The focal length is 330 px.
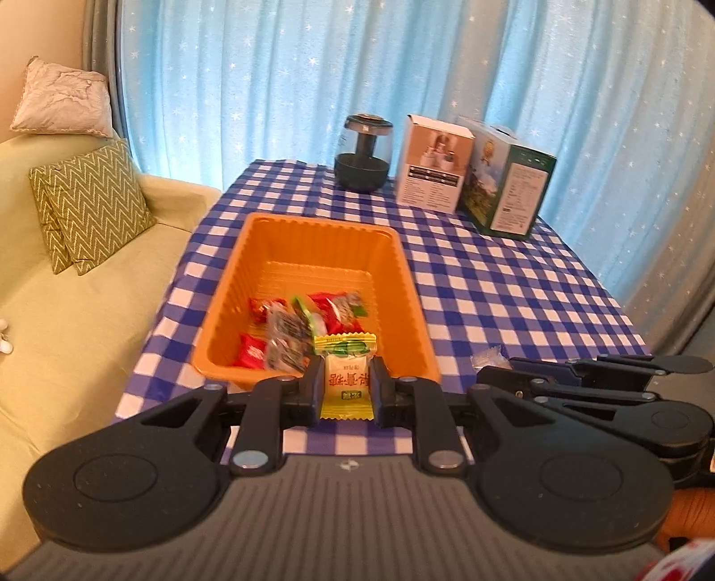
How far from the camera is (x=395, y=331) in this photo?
0.372 metres

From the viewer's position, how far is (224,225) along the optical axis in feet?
1.744

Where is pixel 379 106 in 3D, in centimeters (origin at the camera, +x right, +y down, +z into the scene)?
(9.0, -51.4, 87.5)

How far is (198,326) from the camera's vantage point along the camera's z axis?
36.2 centimetres

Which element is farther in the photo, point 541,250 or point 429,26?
point 429,26

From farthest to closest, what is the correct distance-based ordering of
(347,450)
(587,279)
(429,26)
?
(429,26) > (587,279) > (347,450)

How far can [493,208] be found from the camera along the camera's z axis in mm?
621

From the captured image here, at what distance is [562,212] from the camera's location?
909mm

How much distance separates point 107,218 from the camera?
2.938ft

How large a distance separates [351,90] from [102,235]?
0.921 meters

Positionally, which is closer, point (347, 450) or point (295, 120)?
point (347, 450)

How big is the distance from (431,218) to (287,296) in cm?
37.9

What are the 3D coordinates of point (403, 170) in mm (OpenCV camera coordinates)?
(115, -237, 668)

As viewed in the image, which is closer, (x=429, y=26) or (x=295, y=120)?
(x=429, y=26)

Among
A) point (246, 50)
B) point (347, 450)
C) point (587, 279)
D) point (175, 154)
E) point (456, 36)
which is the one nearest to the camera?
point (347, 450)

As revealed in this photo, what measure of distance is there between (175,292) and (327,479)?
0.406 meters

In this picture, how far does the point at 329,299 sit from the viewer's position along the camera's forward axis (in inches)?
14.97

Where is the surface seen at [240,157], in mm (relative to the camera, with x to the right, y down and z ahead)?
(-378, -439, 1073)

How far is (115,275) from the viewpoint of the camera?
2.837ft

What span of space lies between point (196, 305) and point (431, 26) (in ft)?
3.113

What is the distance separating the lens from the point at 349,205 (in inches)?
26.14

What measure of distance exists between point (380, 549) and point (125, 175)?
1301 mm

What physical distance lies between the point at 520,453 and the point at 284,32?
1096mm
